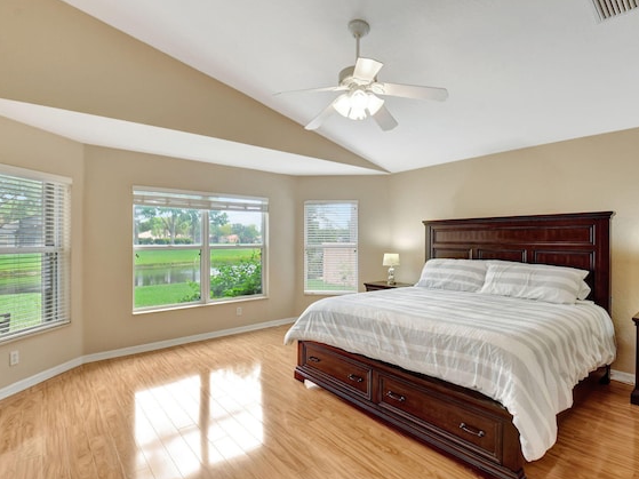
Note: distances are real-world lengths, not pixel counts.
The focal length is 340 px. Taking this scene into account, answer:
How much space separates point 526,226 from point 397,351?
242 centimetres

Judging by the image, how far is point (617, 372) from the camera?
10.5 ft

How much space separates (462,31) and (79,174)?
3963 mm

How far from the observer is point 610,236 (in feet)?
10.5

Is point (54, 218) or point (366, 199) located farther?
point (366, 199)

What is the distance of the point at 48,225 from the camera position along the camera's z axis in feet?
11.8

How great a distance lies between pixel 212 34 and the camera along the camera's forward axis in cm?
295

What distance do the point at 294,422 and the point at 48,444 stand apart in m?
1.64

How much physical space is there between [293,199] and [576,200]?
377 centimetres

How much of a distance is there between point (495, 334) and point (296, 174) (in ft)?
13.3

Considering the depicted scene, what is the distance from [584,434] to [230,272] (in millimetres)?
4291

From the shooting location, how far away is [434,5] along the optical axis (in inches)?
86.4

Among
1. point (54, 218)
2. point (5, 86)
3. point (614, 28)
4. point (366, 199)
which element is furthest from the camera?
point (366, 199)

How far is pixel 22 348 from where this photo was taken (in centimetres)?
329

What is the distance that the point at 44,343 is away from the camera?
3.49 metres

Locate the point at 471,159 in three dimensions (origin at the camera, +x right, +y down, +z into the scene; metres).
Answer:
(1.98, -1.04, 4.37)

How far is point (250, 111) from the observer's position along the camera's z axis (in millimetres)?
3855

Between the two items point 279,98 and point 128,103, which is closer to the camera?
point 128,103

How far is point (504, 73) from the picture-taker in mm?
2708

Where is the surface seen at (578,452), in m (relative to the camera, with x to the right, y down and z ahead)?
(1.68, 1.37, 2.12)

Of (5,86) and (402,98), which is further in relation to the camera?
(402,98)

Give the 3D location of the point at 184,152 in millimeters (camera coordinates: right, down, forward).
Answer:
(-1595, -1034, 4178)

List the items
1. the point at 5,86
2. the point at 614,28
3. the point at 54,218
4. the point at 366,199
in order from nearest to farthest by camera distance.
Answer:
the point at 614,28 → the point at 5,86 → the point at 54,218 → the point at 366,199
